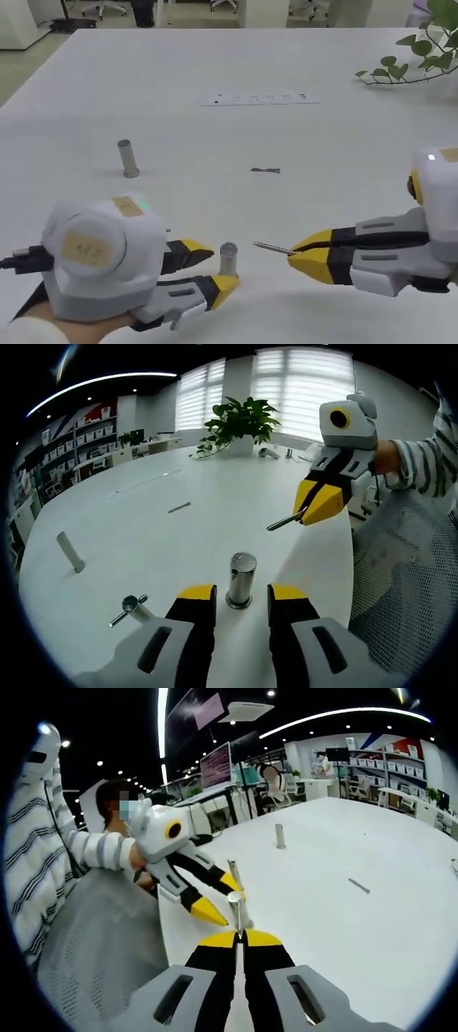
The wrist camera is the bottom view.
- camera depth of the striped sleeve seen at column 109, row 851 (centimetres): 20
- depth of point column 267, row 920 (centimetres): 22
- direct distance the striped sleeve seen at column 109, row 851–point column 119, row 916 (centimetres): 12
- range to point column 119, row 916 (centimetres): 20
- greater camera distance (point column 340, row 781, point column 269, row 905): point column 340, row 781
- est. distance point column 318, row 854 to point column 269, row 905 (centimetres): 19
